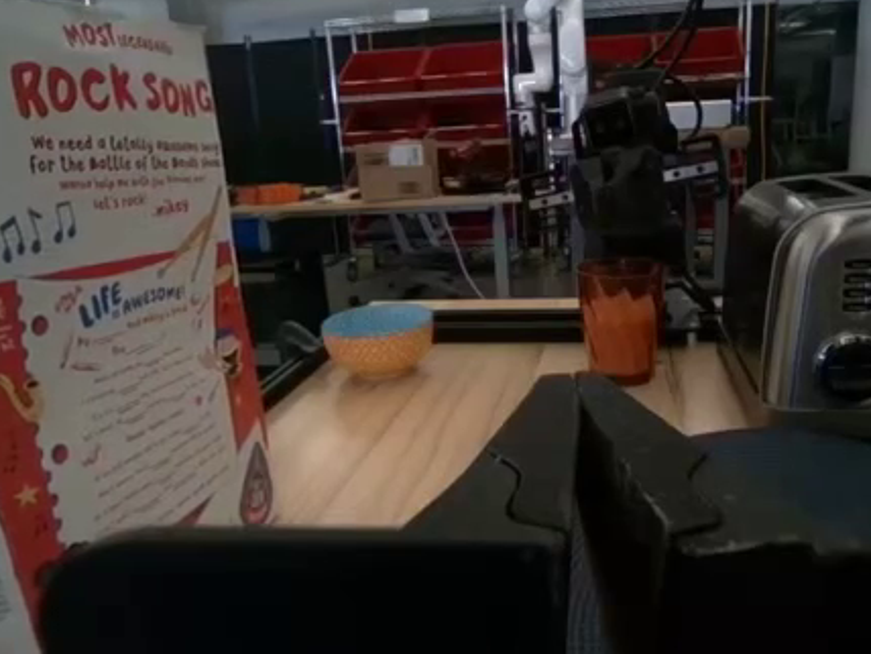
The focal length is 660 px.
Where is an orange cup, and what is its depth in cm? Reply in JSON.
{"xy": [619, 318], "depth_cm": 63.5}
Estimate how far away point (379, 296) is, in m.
4.300
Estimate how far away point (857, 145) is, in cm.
528.7
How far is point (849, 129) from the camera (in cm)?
528.1
